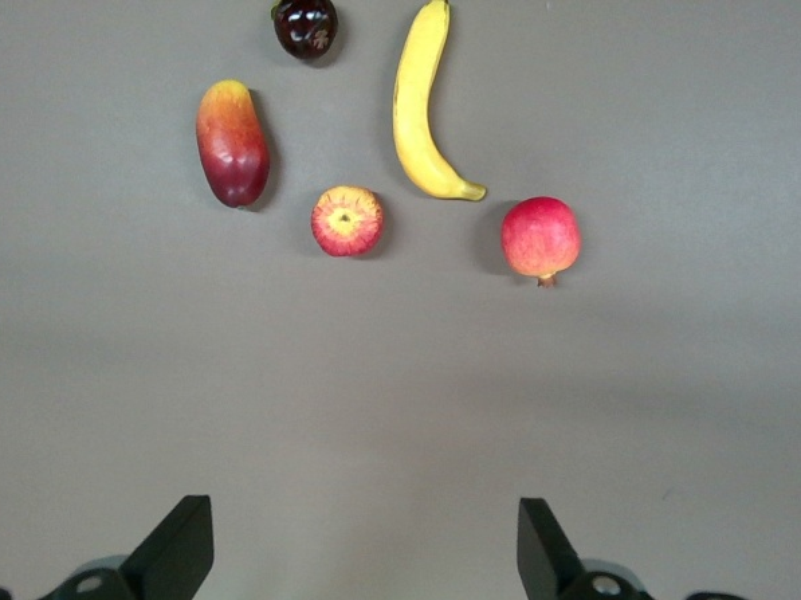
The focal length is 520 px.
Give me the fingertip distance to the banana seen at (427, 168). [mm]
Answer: approximately 410 mm
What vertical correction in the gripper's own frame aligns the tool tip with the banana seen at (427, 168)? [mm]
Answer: up 187 mm
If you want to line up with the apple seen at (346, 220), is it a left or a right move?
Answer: left
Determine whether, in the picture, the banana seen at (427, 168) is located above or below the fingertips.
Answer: above
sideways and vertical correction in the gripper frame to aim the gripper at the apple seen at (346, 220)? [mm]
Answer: left 39 mm, then up 135 mm
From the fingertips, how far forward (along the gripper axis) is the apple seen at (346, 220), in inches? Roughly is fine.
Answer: approximately 14 in
